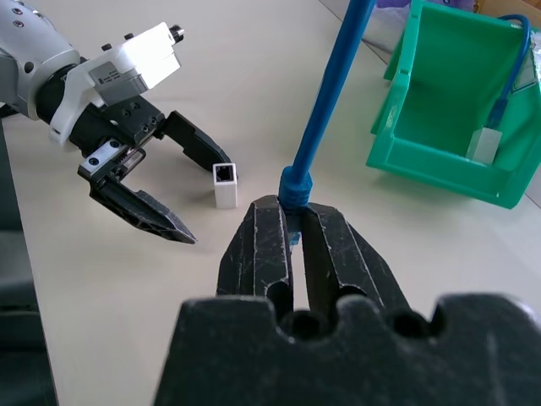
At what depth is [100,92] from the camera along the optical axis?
0.202 metres

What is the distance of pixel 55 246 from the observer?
0.243 metres

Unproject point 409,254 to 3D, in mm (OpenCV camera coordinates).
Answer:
(112, 41, 258)

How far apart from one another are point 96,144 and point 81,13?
33.0 centimetres

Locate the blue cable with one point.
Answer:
(325, 101)

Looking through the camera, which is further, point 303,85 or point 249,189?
point 303,85

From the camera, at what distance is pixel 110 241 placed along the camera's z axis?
249mm

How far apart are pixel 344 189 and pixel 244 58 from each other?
21.6 centimetres

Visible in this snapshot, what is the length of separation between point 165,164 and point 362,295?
260 millimetres

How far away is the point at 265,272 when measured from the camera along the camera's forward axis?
0.065 metres

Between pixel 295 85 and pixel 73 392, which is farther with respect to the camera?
pixel 295 85

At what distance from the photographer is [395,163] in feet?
0.897

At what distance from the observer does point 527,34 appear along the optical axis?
0.314 m

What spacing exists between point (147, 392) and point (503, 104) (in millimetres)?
375

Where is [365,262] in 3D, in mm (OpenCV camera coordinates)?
(21, 13, 71)

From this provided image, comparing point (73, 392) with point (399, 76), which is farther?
point (399, 76)

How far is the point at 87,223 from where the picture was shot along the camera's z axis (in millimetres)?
257

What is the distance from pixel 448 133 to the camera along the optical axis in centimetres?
33.6
